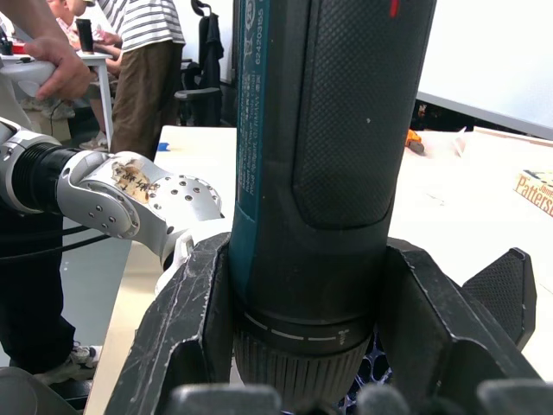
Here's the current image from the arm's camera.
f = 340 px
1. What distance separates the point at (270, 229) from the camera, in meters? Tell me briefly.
About 0.067 m.
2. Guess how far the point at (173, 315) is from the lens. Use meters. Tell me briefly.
0.061 m, roughly.
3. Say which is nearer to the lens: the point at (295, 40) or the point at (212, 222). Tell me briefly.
Pretty sure it's the point at (295, 40).
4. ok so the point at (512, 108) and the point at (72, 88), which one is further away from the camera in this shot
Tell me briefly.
The farther one is the point at (512, 108).
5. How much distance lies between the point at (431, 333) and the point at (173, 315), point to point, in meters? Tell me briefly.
My estimate is 0.046 m.
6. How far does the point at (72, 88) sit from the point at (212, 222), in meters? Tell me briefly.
That's roughly 0.478 m.
